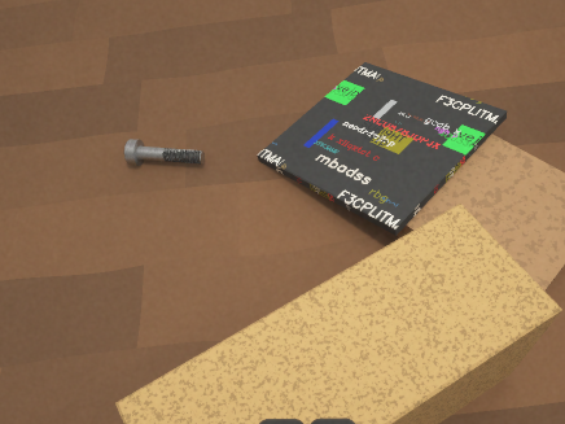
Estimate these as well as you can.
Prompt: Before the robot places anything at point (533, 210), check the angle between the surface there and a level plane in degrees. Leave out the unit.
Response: 0

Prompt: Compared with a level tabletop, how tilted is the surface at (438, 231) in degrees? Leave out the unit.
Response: 0

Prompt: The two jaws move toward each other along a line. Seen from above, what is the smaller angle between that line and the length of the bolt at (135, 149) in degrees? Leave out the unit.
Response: 9

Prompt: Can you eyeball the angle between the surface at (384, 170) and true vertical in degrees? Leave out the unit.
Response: 80

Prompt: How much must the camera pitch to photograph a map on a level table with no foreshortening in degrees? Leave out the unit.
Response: 35

